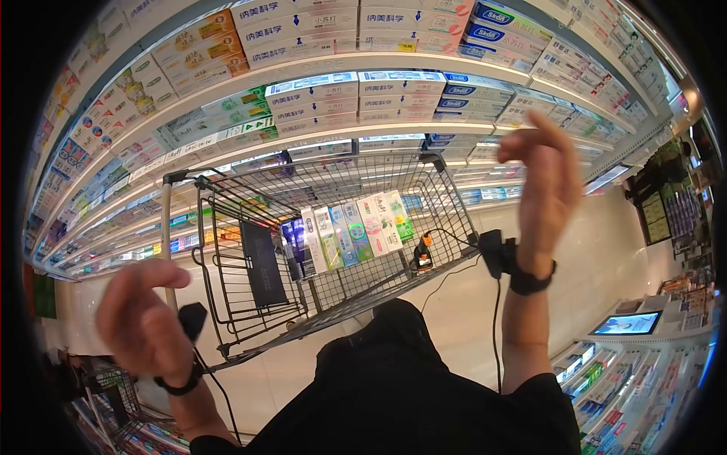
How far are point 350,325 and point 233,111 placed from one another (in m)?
1.11

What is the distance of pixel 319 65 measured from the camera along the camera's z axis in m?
0.36

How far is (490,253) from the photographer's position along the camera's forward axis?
0.851ft

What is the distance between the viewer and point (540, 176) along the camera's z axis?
138 mm

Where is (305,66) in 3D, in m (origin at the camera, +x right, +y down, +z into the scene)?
(-0.138, -0.334, 0.355)

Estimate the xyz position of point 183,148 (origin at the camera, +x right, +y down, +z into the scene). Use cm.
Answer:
(-57.5, -26.1, 48.9)

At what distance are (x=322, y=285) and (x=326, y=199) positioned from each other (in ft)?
1.08

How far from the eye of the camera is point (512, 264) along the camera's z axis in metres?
0.23

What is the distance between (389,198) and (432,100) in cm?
40.0

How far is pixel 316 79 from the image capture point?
1.439ft

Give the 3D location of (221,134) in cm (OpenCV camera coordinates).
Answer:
(-43.1, -28.5, 50.6)

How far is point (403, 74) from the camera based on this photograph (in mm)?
459

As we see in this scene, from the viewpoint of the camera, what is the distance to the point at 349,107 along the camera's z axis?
0.53m

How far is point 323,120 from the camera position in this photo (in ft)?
1.82

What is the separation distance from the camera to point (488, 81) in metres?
0.49
